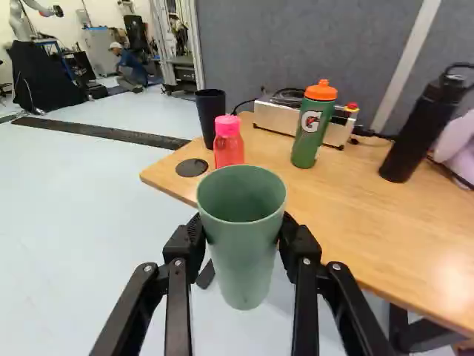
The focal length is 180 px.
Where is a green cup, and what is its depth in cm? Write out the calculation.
Pixel: (243, 259)
Edges: (204, 229), (275, 243)
Apparent size = √((275 - 204)² + (243 - 229)²) = 72 px
Real size ≈ 6.2 cm
Depth = focal length × real size / apparent size = 180 × 6.2 / 72 = 15.5 cm
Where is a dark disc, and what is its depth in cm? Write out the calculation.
Pixel: (192, 167)
Edges: (176, 171), (207, 164)
Apparent size = √((207 - 176)² + (171 - 164)²) = 32 px
Real size ≈ 8.7 cm
Depth = focal length × real size / apparent size = 180 × 8.7 / 32 = 48.9 cm
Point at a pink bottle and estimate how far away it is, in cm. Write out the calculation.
Pixel: (229, 144)
Edges: (213, 142), (242, 140)
Apparent size = √((242 - 213)² + (142 - 140)²) = 29 px
Real size ≈ 5.9 cm
Depth = focal length × real size / apparent size = 180 × 5.9 / 29 = 36.6 cm
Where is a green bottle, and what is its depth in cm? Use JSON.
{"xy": [312, 129], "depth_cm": 42.5}
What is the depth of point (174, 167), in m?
0.50
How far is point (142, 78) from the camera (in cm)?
371.9
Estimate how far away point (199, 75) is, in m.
0.89
